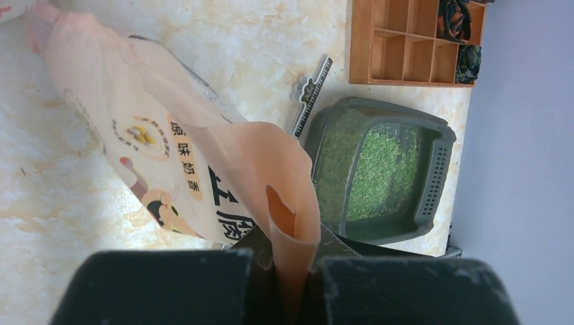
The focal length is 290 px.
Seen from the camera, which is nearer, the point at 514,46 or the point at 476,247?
the point at 514,46

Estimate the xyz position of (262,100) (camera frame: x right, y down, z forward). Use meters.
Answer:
(-0.045, -0.097, 0.458)

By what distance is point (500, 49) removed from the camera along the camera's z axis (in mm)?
753

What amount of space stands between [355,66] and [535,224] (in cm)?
62.3

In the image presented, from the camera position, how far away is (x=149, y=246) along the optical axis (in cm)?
41.1

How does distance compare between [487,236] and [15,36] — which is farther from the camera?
[487,236]

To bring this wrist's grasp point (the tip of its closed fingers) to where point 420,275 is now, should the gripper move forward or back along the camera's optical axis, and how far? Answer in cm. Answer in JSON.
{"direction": "back", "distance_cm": 11.2}

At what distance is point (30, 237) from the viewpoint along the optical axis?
0.338 m

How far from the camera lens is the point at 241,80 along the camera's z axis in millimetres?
434

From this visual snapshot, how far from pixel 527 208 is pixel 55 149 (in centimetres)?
96.3

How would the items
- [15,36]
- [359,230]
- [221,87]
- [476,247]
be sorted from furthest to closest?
[476,247]
[359,230]
[221,87]
[15,36]

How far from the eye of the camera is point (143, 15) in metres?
0.353

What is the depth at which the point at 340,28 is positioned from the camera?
0.506 m

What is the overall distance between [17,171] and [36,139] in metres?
0.041

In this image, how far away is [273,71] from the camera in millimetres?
457

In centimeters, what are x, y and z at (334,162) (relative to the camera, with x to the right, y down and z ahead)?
(6.4, 0.0, 43.6)

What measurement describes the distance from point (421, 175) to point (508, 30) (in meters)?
0.463

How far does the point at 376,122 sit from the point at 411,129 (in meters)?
0.267

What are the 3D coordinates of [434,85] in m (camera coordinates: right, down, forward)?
(0.291, -0.157, 0.593)

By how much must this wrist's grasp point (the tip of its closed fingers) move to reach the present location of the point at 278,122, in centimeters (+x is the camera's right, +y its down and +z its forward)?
(-2.2, -8.5, 32.9)

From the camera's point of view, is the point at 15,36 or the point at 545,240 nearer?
the point at 15,36

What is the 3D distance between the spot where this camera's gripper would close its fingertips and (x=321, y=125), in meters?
0.316

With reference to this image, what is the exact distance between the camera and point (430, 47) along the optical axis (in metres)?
0.573

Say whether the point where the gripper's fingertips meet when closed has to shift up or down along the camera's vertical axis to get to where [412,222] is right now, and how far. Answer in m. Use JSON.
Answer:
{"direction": "down", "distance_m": 0.109}

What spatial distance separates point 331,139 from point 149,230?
292mm

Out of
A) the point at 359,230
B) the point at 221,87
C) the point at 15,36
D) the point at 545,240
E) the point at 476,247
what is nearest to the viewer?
the point at 15,36

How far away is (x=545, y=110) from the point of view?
0.683 m
